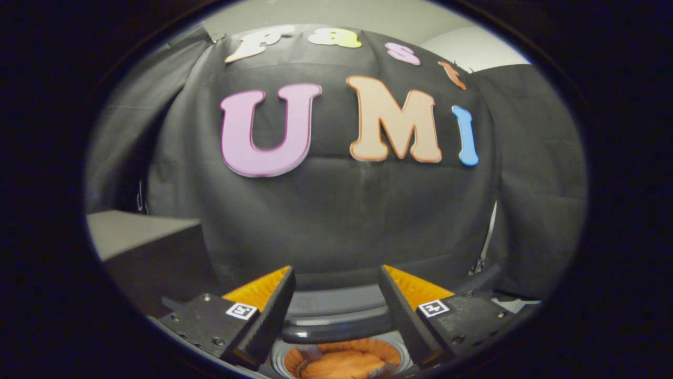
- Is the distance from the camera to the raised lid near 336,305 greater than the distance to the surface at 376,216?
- No.
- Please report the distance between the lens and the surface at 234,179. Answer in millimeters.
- Approx. 396 millimetres.
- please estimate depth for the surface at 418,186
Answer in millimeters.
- Approx. 480 millimetres.
